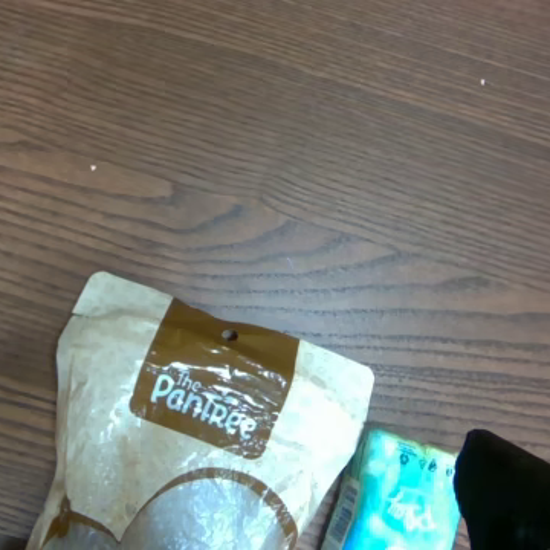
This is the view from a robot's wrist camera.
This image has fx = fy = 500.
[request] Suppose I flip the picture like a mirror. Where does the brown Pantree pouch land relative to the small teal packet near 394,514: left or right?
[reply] right
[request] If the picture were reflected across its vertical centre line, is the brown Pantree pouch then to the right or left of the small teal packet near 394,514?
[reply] right
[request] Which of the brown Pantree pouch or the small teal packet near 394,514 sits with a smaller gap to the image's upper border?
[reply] the brown Pantree pouch
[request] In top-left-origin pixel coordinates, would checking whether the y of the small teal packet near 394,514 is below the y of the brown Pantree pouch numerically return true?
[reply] no
